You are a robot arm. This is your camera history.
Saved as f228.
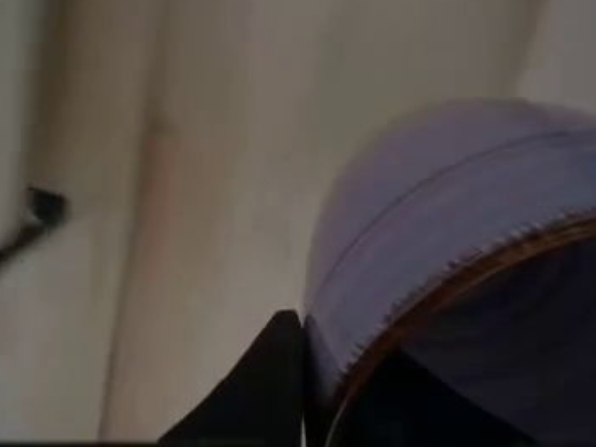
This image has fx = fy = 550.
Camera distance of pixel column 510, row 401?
0.129 meters
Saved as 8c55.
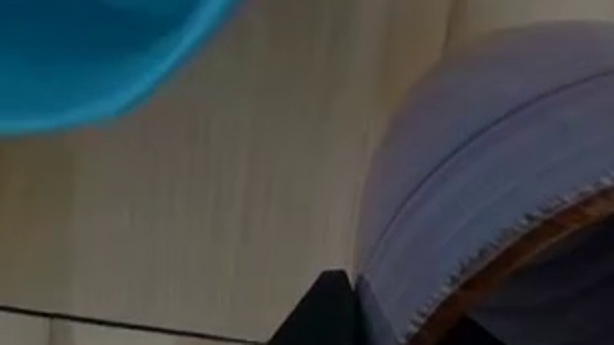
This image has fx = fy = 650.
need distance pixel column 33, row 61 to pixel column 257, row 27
0.080 meters
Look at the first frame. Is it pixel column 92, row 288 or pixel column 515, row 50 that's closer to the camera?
Pixel column 515, row 50
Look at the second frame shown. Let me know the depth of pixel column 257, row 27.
0.192 meters
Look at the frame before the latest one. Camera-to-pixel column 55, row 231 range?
0.234 meters
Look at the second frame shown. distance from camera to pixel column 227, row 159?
0.203 meters
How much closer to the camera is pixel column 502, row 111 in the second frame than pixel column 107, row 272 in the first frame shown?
0.141 meters
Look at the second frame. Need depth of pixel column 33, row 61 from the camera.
0.124 meters
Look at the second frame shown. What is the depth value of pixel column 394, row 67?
0.237 meters
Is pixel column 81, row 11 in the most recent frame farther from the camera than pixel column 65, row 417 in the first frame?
No
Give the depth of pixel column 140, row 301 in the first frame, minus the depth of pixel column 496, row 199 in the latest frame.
0.164 meters
